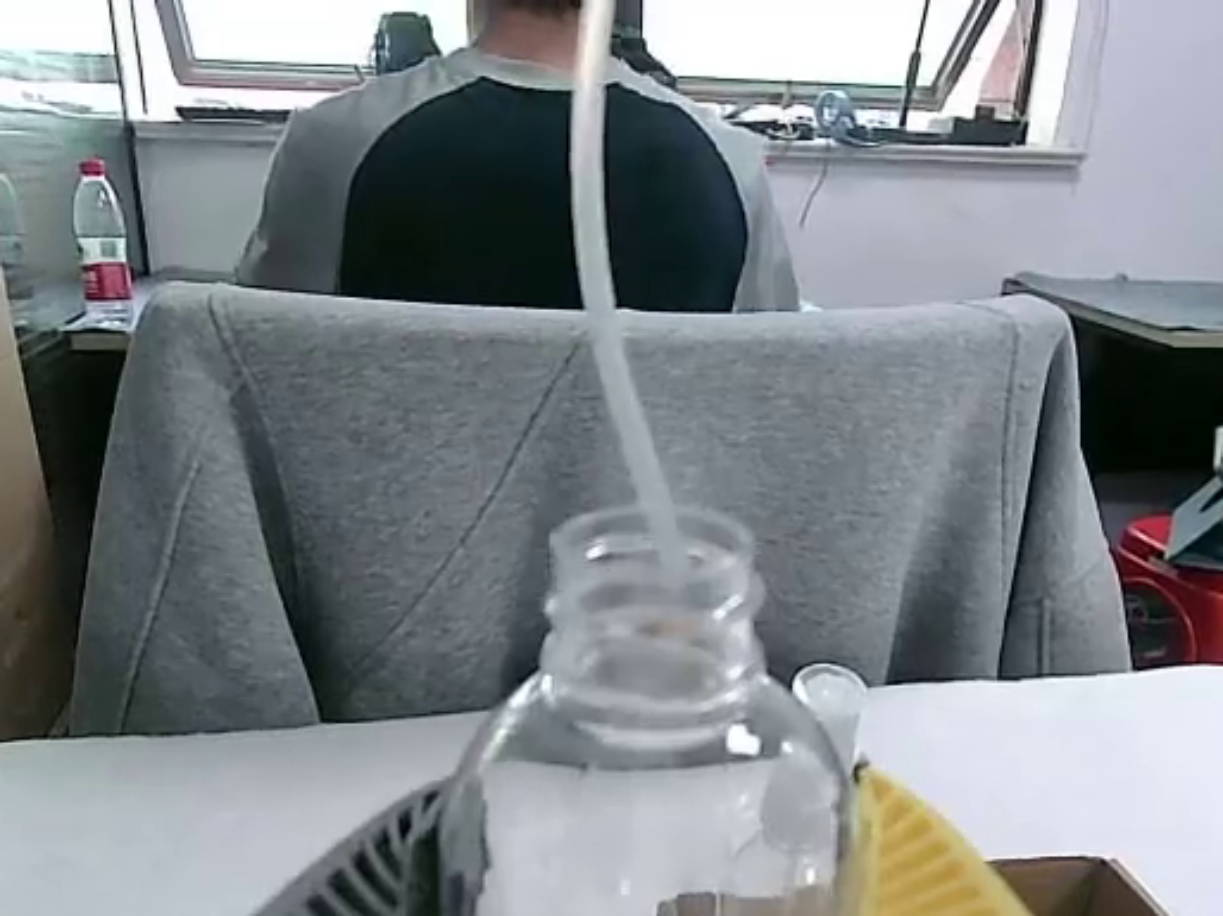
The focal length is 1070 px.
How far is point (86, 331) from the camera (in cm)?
139.8
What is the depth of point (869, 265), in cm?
217.8
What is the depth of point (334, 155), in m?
0.78
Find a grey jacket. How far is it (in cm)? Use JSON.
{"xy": [341, 477], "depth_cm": 51.3}
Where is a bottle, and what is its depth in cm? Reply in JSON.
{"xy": [96, 208], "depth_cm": 139.2}
